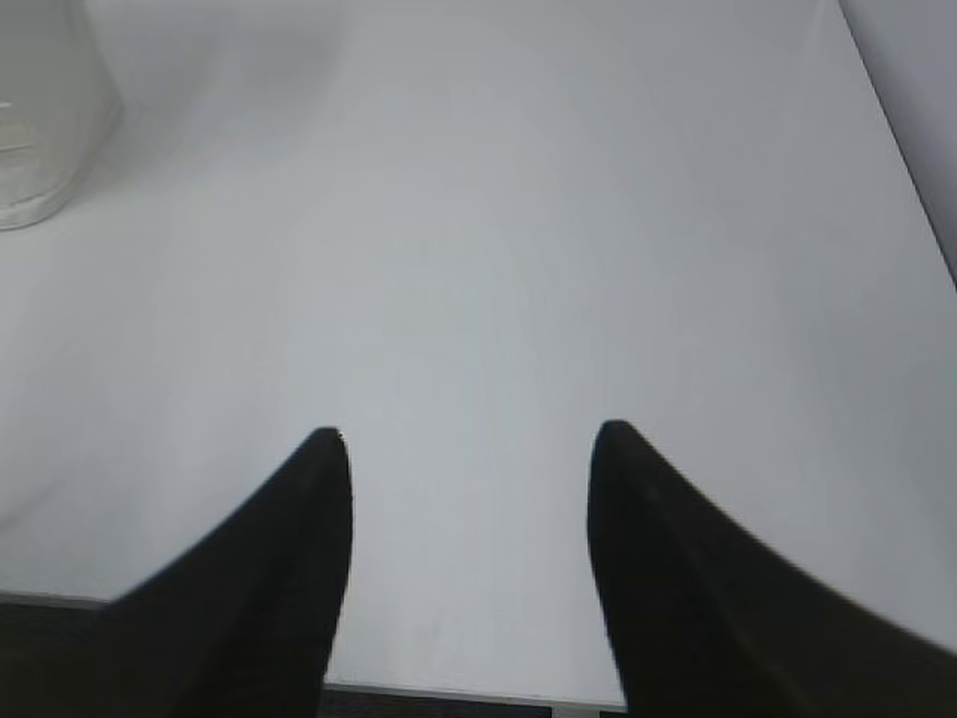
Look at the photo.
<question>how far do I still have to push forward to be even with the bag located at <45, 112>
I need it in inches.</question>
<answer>Approx. 11.8 inches.</answer>
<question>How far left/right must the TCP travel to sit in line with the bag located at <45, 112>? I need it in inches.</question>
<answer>Left 8.5 inches.</answer>
